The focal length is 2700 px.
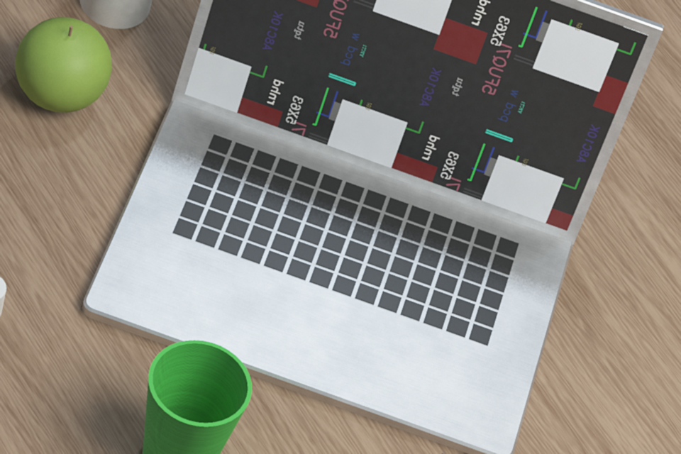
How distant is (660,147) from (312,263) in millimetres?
357

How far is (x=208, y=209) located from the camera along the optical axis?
2.138m

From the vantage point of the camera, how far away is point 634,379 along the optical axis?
2.141 m

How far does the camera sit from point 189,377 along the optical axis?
6.474 feet

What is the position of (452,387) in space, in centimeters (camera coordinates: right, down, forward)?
(8.7, 12.4, 208.2)

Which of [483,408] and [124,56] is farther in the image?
[124,56]

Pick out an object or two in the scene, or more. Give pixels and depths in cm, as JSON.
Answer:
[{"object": "laptop", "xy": [377, 198], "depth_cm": 218.3}]

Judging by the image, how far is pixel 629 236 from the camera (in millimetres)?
2234

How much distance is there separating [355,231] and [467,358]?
0.142 meters

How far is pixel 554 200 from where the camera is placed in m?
2.181

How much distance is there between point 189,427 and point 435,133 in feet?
1.270

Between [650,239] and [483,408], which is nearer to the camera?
[483,408]

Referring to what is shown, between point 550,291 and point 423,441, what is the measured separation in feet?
0.610

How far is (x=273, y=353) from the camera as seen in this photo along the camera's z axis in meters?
2.065

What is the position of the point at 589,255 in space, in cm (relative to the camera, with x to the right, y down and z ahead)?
(20.4, 2.4, 221.1)

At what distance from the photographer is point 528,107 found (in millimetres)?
2139

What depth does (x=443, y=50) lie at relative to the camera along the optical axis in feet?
6.977
